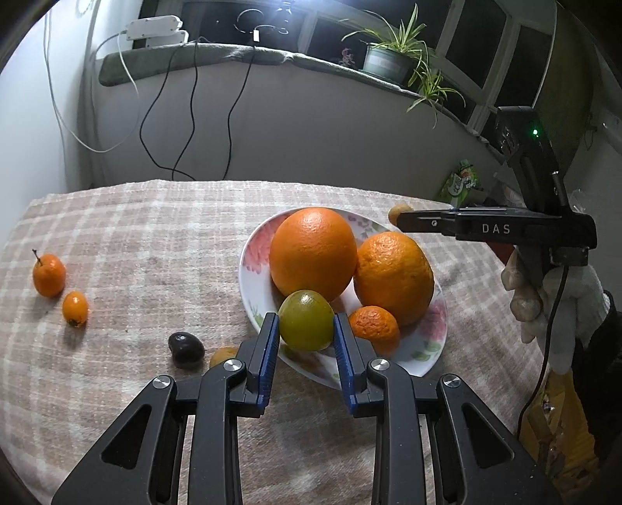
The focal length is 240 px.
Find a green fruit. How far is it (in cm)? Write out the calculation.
Position in the image: (305, 316)
Endpoints: (306, 289), (306, 350)
Apparent size = 350 - 289 = 61 px
True size ≈ 3.1 cm
Distance = focal length · true size / apparent size = 240 · 3.1 / 61 = 12.2 cm
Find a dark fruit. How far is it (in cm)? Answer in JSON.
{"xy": [186, 348], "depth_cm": 12.6}
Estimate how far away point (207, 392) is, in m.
0.062
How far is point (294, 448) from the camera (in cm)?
11.0
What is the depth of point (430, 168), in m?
0.742
